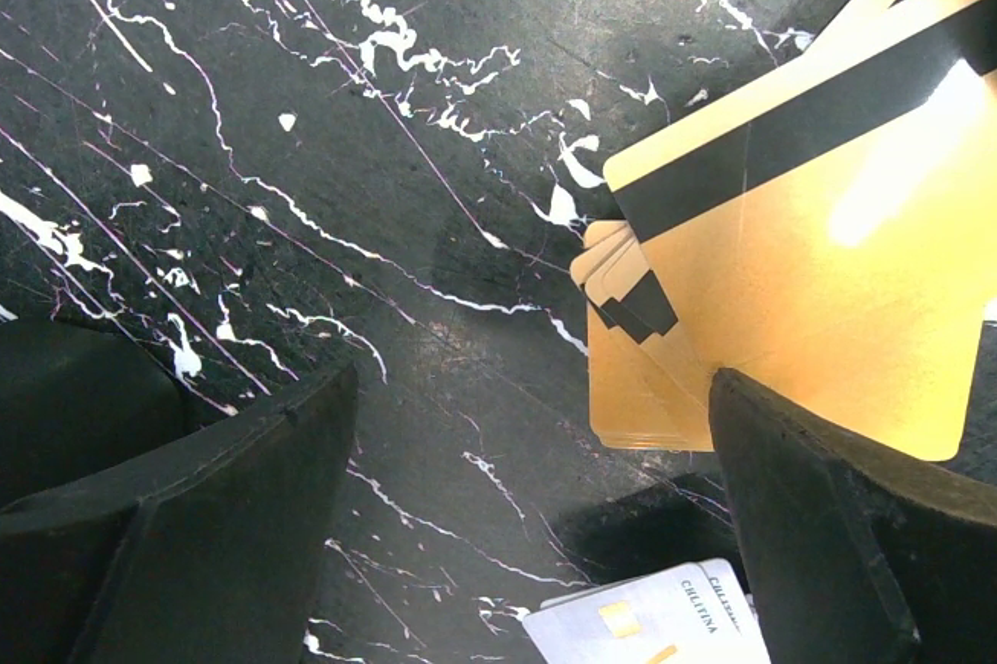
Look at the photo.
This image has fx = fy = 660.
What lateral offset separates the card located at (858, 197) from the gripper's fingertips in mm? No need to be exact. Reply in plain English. 67 mm right to line up with the card located at (858, 197).
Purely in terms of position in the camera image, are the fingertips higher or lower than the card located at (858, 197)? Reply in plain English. The fingertips are lower in the camera image.
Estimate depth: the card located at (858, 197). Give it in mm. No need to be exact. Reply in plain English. 132 mm from the camera.
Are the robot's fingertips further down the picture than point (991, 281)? Yes.
